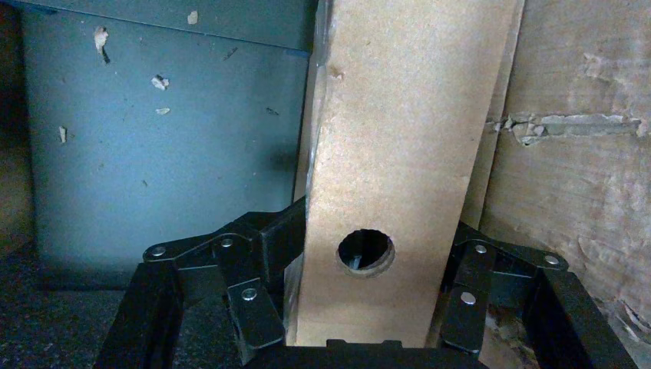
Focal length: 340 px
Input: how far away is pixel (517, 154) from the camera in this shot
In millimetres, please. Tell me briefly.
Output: Maybe 124 millimetres.
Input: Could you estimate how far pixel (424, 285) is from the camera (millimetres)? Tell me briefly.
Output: Close to 121 millimetres.
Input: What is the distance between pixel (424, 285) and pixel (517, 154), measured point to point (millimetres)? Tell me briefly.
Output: It's about 60 millimetres.
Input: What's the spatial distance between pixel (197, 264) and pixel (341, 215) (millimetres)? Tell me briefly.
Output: Estimated: 48 millimetres.
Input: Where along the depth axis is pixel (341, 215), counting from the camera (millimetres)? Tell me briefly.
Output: I'd say 114 millimetres.
